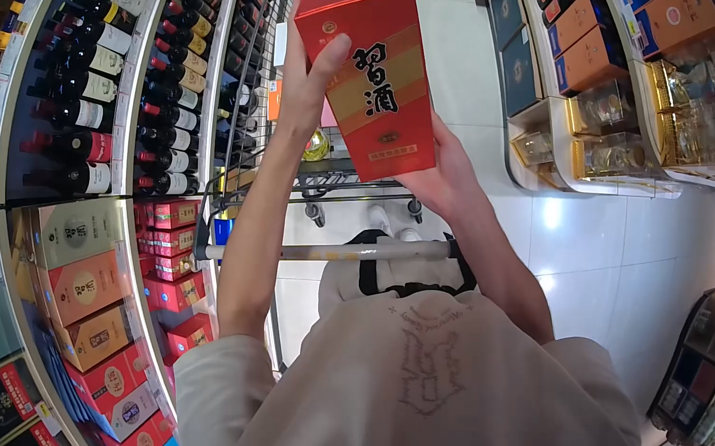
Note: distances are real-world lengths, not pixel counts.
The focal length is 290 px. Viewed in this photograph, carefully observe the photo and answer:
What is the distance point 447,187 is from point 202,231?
0.464 metres

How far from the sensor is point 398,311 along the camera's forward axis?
31.1 cm

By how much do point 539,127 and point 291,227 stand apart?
131.1cm

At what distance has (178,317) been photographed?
3.585 ft

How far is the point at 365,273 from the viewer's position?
0.500 metres

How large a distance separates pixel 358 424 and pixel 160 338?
135.0cm

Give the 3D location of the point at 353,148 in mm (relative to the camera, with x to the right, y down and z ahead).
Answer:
(-5, -82, 316)

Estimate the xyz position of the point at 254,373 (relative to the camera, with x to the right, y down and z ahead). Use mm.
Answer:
(-109, 158, 264)

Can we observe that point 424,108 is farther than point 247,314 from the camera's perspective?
No

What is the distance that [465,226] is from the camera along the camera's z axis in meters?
0.323

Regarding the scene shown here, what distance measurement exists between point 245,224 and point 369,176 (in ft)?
0.514

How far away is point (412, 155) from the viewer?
0.330m

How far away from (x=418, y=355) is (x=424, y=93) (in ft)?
0.865

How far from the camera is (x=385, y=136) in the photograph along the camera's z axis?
1.000ft

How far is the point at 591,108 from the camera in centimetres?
72.1

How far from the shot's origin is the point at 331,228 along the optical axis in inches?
55.76

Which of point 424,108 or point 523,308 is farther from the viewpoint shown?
point 523,308

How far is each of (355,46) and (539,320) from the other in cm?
40.3

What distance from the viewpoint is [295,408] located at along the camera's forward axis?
0.712 feet

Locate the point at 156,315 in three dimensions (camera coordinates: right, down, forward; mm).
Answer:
(-951, 441, 1090)
